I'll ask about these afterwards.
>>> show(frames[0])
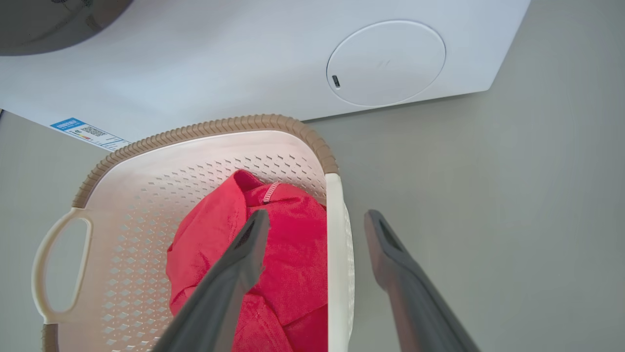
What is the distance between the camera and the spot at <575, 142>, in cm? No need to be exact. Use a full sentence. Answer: The spot at <575, 142> appears at a camera distance of 22 cm.
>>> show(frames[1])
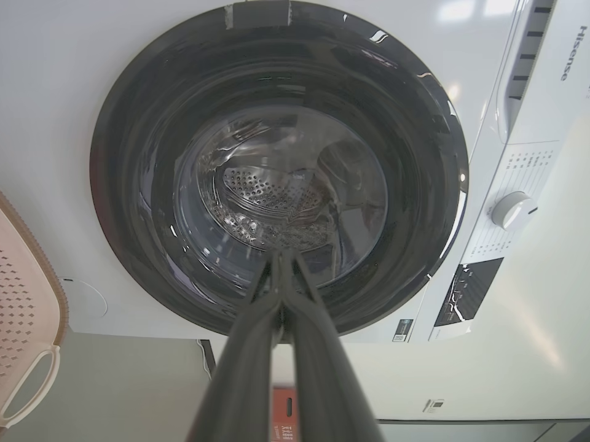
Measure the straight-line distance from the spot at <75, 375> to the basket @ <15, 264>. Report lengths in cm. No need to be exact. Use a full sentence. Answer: The 3D distance between the spot at <75, 375> and the basket @ <15, 264> comes to 34 cm.
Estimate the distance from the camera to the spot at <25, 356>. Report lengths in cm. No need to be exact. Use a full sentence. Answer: The camera's distance to the spot at <25, 356> comes out to 37 cm.
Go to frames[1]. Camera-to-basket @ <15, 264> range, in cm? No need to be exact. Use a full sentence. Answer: The camera's distance to the basket @ <15, 264> comes out to 35 cm.
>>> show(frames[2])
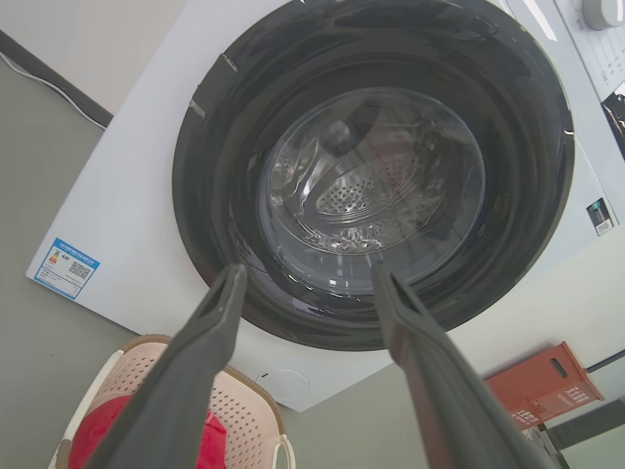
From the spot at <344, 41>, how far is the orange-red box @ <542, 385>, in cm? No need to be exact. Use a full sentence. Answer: The distance separating the spot at <344, 41> and the orange-red box @ <542, 385> is roughly 142 cm.
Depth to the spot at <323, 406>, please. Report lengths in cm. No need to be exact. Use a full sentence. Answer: Along the camera's viewing axis, the spot at <323, 406> is 73 cm out.
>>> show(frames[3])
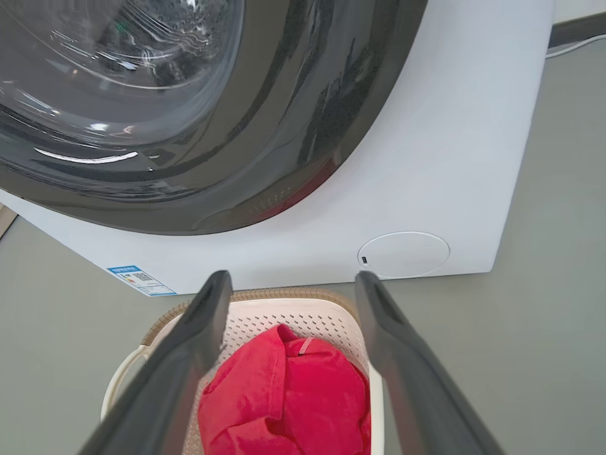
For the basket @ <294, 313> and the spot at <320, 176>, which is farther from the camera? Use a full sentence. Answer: Ranking the basket @ <294, 313> and the spot at <320, 176> by depth, the farther comes out as the basket @ <294, 313>.
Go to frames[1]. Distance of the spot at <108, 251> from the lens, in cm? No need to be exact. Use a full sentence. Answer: The spot at <108, 251> lies at roughly 43 cm from the camera.
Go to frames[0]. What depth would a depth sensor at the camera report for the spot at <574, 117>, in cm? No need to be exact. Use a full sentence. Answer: In camera coordinates, the spot at <574, 117> has a depth of 22 cm.
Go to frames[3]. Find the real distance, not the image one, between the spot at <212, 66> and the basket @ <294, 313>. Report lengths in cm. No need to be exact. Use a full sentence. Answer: The segment joining the spot at <212, 66> and the basket @ <294, 313> has a length of 25 cm.
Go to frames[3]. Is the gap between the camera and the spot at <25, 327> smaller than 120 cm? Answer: yes
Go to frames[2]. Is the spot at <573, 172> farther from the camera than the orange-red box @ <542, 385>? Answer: no
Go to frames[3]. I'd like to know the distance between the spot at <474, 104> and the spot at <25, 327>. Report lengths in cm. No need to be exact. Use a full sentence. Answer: The distance separating the spot at <474, 104> and the spot at <25, 327> is roughly 90 cm.
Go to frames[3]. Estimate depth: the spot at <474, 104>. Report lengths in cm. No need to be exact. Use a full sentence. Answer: The depth at the spot at <474, 104> is 22 cm.
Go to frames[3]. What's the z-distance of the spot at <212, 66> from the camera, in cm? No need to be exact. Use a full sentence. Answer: The distance between the lens and the spot at <212, 66> is 21 cm.
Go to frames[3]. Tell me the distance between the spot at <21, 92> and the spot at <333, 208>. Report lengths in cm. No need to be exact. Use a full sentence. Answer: The segment joining the spot at <21, 92> and the spot at <333, 208> has a length of 31 cm.
